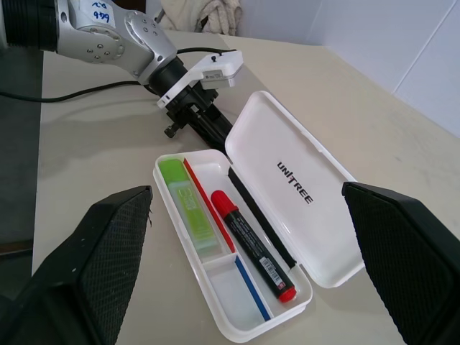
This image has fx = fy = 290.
Operator: Can u tell how long the red marker is
Report lengths in cm.
Robot: 12.6
Operator: Planning a pinch grasp on the red marker: how wide is it? Report lengths in cm.
Robot: 1.8
Operator: In the actual world, the green highlighter is how far from the red marker? Report lengths in cm.
Robot: 7.1
